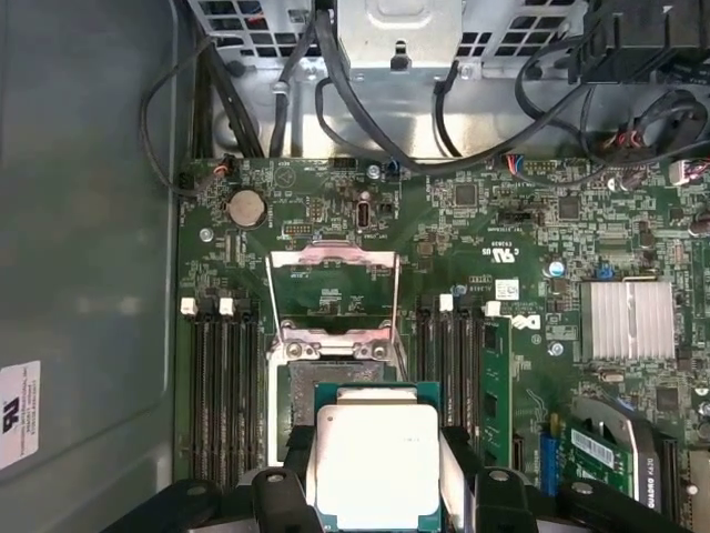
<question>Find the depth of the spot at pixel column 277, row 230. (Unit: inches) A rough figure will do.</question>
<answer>10 inches</answer>
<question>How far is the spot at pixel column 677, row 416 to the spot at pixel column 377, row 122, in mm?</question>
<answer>237 millimeters</answer>
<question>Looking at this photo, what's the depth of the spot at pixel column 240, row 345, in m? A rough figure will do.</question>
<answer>0.24 meters</answer>
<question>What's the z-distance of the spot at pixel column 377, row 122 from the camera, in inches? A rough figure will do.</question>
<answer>10 inches</answer>
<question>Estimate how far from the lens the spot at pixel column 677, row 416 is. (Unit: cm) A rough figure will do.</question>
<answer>24 centimeters</answer>
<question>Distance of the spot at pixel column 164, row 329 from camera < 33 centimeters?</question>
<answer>yes</answer>
